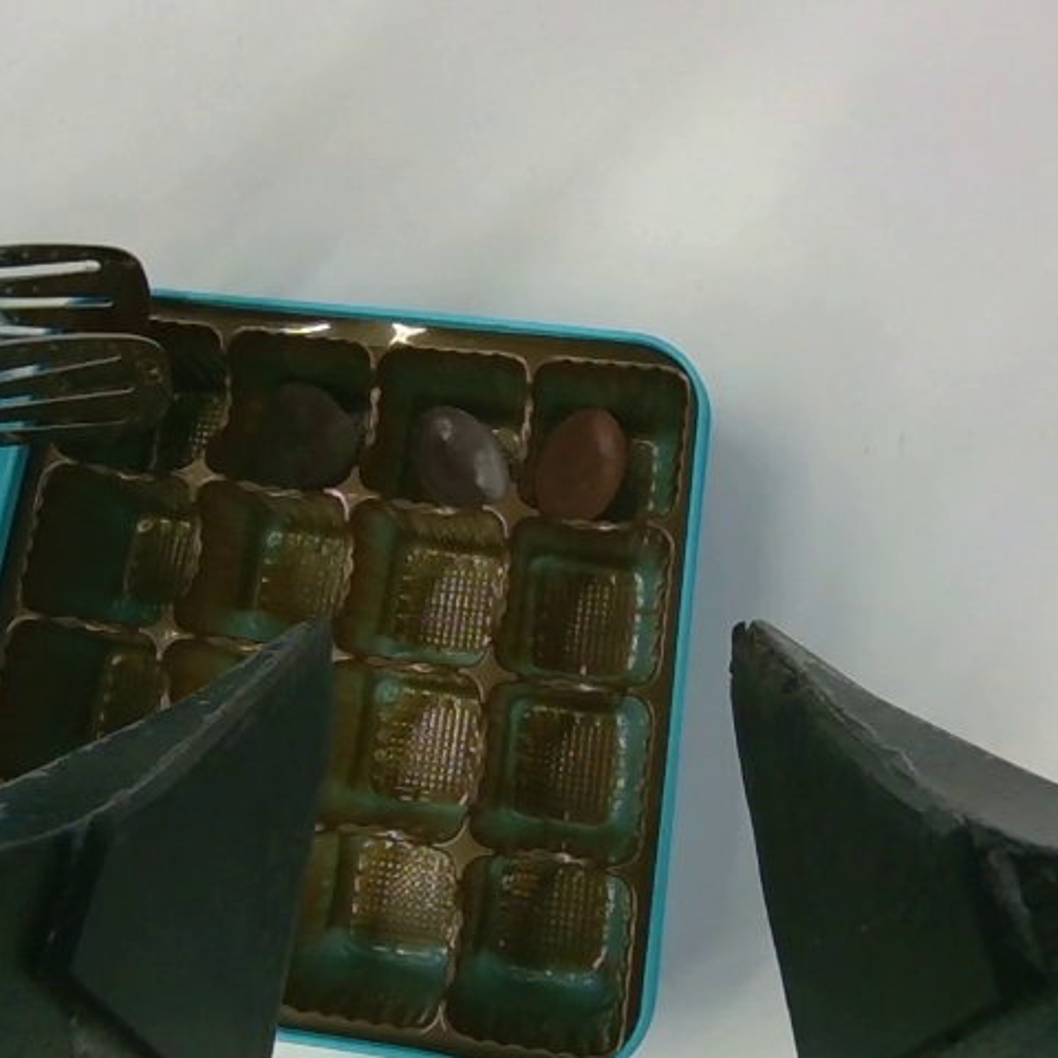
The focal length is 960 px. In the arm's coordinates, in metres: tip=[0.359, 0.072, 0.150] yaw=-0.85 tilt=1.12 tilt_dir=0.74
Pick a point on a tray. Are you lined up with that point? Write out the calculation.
Tray: pixel (437, 847)
Where the gripper would land, going straight down: (548, 687)
Error right in the image ≈ -0.029 m
Error up in the image ≈ -0.040 m
Image right, in the arm's axes = (cos(yaw), sin(yaw)) = (cos(-0.85), sin(-0.85)) = (0.660, -0.751)
Image up, in the arm's axes = (-sin(yaw), cos(yaw)) = (0.751, 0.660)
Move = error right × image right + error up × image up = -0.029 × (0.660, -0.751) + (-0.040) × (0.751, 0.660) = (-0.049, -0.005) m
Target = tip + move = (0.359, 0.072) + (-0.049, -0.005) = (0.310, 0.067) m
Distance to move = √((-0.049)² + (-0.005)²) = 0.049 m
Lined up (within 0.02 m)? 0.049 ≥ 0.02, so no
